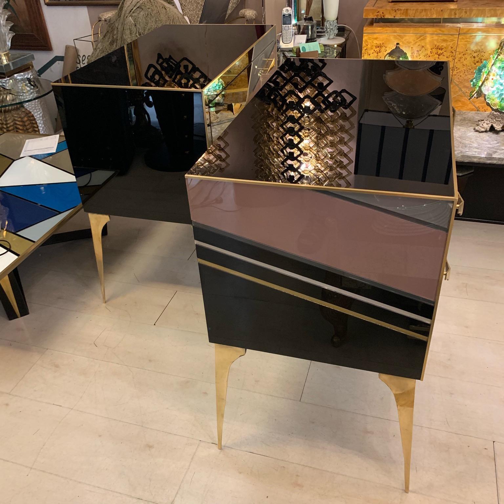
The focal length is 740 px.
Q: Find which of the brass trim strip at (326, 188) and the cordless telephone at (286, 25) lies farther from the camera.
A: The cordless telephone
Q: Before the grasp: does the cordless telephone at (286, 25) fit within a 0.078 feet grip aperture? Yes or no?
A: No
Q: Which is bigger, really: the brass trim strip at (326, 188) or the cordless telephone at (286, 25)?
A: The brass trim strip
